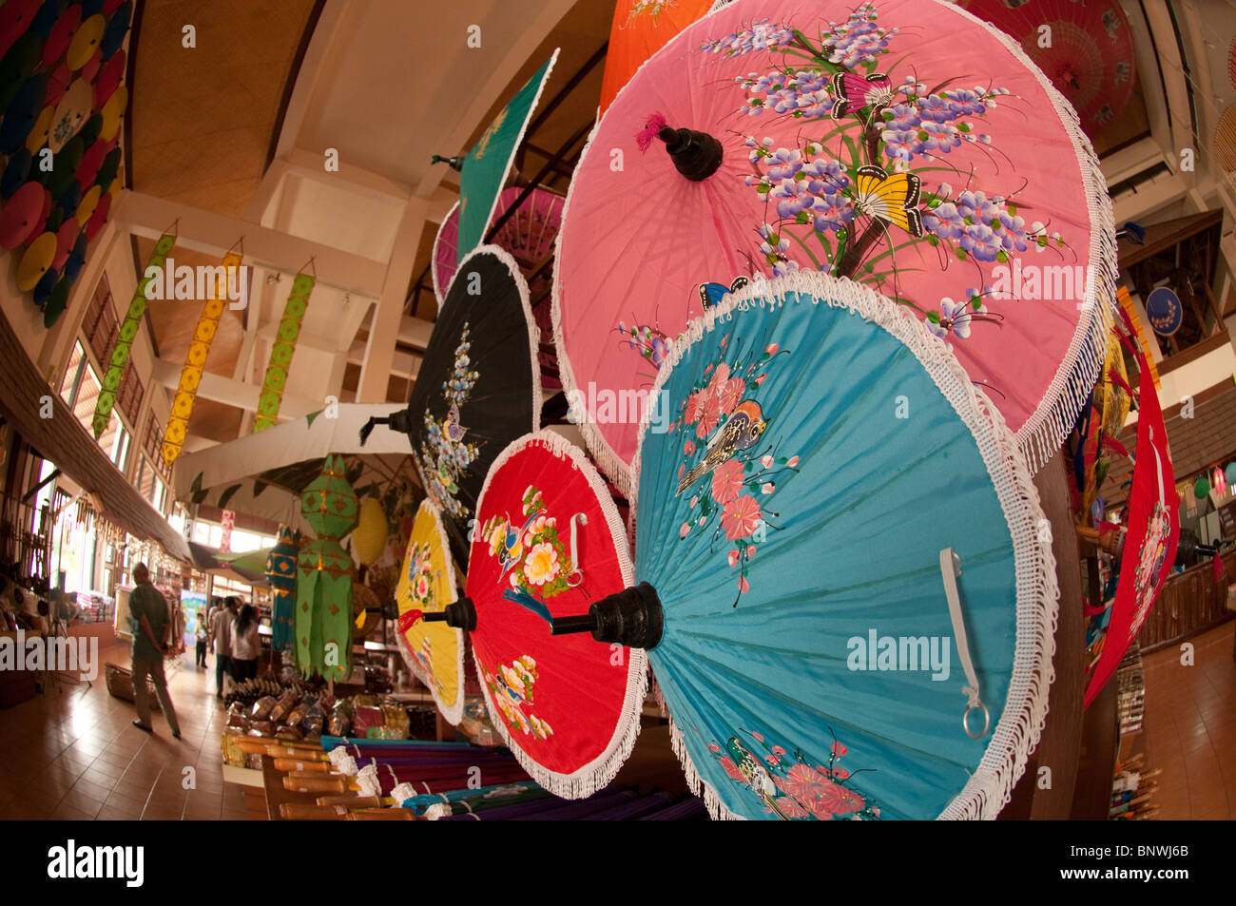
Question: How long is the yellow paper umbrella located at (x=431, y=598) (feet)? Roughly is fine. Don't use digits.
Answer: Two feet

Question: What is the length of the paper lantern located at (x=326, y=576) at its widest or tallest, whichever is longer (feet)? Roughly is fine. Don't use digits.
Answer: Three feet

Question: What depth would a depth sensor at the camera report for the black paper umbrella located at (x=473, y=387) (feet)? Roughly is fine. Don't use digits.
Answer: Seven feet

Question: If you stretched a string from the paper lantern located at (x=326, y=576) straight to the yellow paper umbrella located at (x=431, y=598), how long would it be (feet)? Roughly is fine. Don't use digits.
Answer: Five feet

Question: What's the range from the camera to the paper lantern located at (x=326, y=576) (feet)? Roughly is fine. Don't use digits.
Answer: Twelve feet

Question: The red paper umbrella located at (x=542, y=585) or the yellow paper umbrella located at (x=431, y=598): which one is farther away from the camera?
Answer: The yellow paper umbrella

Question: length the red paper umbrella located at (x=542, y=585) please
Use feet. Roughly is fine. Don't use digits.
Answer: Two feet

